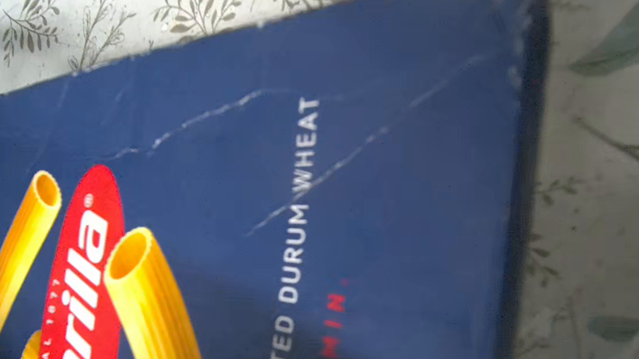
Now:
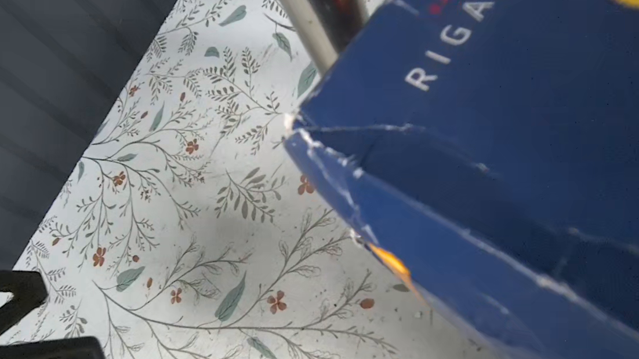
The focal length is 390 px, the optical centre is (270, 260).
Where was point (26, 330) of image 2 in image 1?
out of view
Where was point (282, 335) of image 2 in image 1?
hidden
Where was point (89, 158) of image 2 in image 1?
out of view
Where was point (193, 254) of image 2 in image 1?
out of view
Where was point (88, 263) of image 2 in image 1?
out of view
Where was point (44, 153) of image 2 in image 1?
out of view
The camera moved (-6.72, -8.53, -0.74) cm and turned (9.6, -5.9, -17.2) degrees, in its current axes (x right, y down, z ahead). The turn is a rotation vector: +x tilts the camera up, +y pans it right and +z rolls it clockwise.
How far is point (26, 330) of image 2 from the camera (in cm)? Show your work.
In image 1: out of view, so can't triangulate
Depth by eye ≈ 37.5 cm
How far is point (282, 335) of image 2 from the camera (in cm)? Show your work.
In image 1: hidden, so can't triangulate
Depth by eye ≈ 23.8 cm
